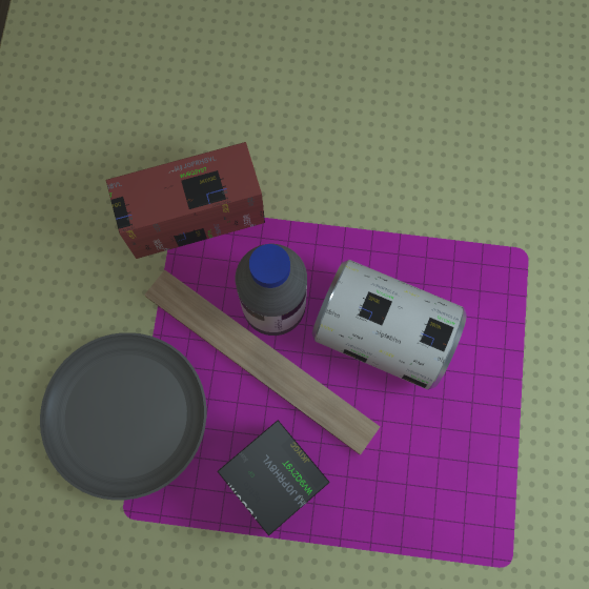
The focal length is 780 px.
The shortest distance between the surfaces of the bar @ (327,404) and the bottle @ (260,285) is 5 mm.
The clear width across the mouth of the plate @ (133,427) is 135 mm.
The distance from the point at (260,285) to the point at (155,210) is 123 mm.
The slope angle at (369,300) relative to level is 5°.
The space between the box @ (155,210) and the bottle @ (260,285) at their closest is 48 mm.
